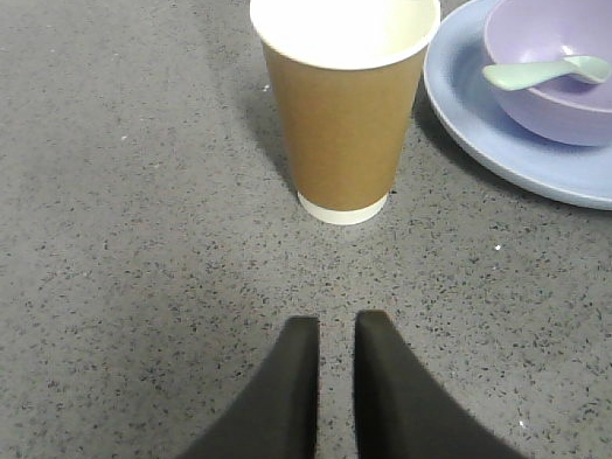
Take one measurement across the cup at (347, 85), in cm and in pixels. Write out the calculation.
Physical size ~ 7.3 cm
Opposite edges: (277, 104), (420, 67)
Apparent size = sqrt((420 - 277)**2 + (104 - 67)**2) = 148 px
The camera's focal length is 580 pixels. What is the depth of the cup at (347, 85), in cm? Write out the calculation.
Depth = focal length * physical size / apparent size = 580 * 7.3 / 148 = 28.6 cm
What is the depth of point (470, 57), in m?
0.436
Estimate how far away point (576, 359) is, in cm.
29.7
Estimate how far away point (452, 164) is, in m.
0.382
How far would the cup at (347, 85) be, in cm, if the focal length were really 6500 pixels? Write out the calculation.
Depth = focal length * physical size / apparent size = 6500 * 7.3 / 148 = 320.6 cm
